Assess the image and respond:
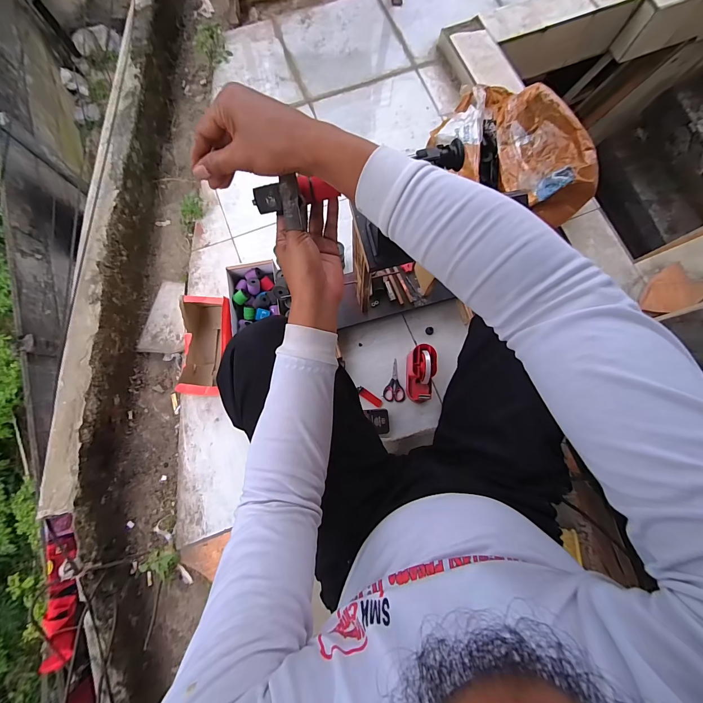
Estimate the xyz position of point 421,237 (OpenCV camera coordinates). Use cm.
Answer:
(6.4, -10.4, 29.5)

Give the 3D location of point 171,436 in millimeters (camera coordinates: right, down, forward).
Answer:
(-514, 242, 916)

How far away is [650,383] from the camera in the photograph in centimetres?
19.6

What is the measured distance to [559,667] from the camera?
0.185 metres

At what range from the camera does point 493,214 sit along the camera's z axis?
26.2 cm

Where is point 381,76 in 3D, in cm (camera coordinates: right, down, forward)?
(10.4, -96.7, 112.9)

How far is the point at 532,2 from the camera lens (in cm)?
109.4

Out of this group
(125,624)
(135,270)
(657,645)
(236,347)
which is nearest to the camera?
(657,645)

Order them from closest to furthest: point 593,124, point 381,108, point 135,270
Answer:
point 135,270, point 381,108, point 593,124

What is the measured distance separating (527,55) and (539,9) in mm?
126

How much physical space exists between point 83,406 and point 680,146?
2.836m

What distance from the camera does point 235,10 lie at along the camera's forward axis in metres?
1.199

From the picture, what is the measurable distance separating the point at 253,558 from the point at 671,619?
0.308m

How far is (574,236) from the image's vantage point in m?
0.940

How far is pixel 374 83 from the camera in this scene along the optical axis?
1112mm

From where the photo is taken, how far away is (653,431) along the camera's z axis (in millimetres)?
189

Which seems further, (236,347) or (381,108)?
(381,108)

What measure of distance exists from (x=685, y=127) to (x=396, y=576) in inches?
98.40

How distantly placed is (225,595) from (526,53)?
1698 mm

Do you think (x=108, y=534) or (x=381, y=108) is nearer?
(x=108, y=534)

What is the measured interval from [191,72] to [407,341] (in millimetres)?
1293

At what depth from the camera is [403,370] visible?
3.030ft
